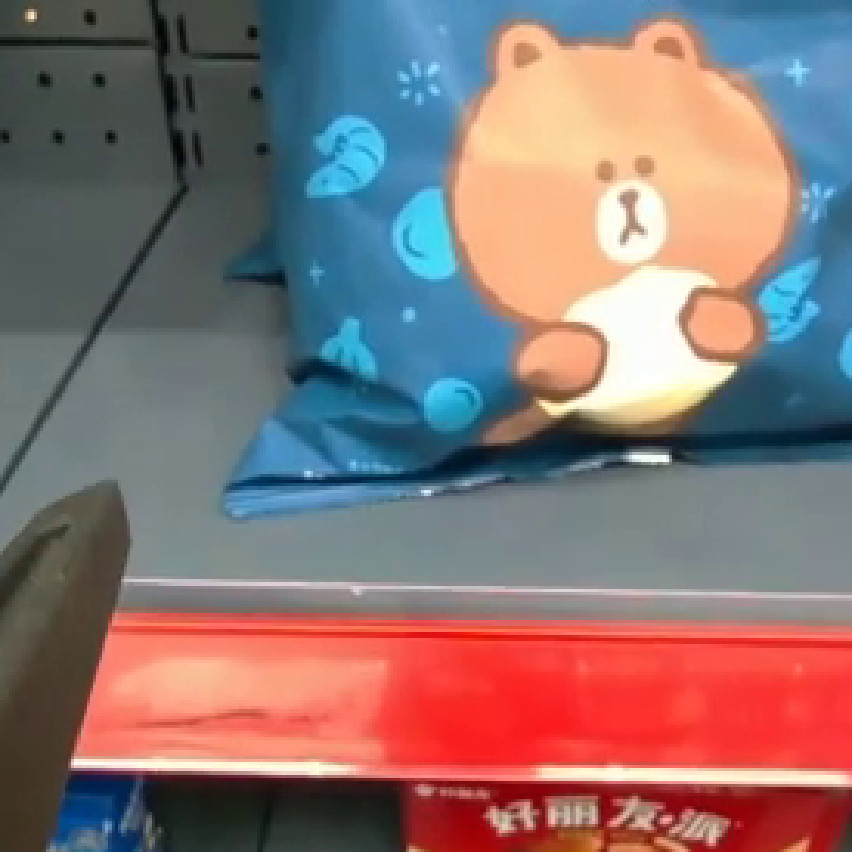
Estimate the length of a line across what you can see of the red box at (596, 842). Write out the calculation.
Actual size ≈ 25.7 cm
Endpoints: (406, 836), (833, 851)
Size in the image = √((833 − 406)² + (851 − 836)²) = 427 px
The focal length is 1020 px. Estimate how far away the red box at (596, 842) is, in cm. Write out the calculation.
Distance = focal length × actual size / size in the image = 1020 × 25.7 / 427 = 61.4 cm
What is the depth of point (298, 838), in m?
0.662
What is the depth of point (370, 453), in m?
0.292
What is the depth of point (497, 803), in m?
0.603
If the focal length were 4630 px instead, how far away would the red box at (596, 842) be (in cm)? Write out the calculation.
Distance = focal length × actual size / size in the image = 4630 × 25.7 / 427 = 278.7 cm
